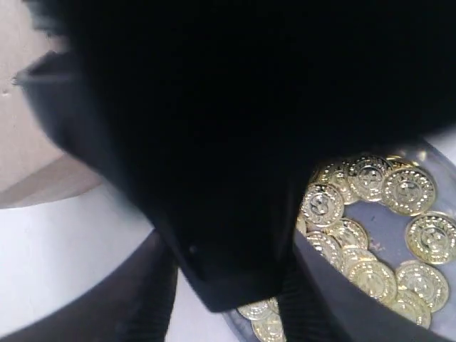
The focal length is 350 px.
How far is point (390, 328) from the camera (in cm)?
6.4
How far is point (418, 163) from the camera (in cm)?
24.5
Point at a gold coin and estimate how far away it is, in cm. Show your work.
Position in the image: (431, 231)
Opposite edges: (430, 211), (430, 263)
Apparent size = 263 - 211 = 52 px
True size: about 3.6 cm
Distance = focal length * true size / apparent size = 350 * 3.6 / 52 = 24.2 cm
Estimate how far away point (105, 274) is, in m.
0.353
